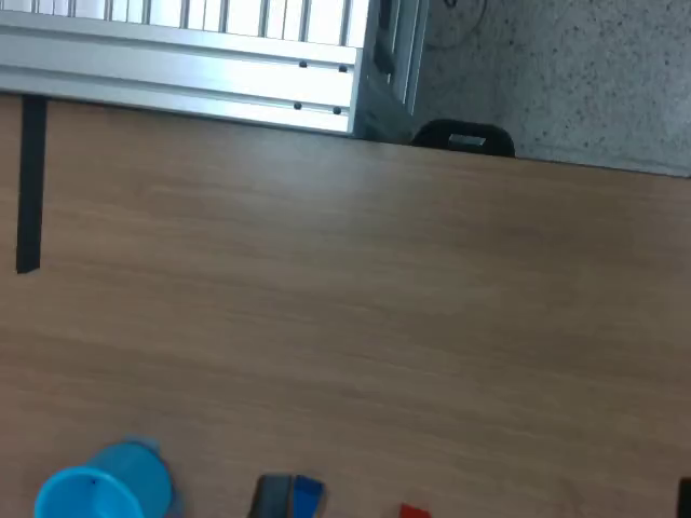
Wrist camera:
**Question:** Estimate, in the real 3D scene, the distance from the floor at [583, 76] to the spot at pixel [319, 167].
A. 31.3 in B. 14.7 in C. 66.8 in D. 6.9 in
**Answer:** A

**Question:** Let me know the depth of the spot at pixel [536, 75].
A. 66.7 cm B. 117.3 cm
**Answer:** B

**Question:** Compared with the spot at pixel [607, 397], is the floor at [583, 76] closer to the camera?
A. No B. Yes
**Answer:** A

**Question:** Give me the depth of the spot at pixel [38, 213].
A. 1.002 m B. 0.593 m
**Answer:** B

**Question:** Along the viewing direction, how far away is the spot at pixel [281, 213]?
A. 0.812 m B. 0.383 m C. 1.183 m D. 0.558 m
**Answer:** D

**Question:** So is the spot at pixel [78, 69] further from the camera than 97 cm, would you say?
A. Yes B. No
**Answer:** B

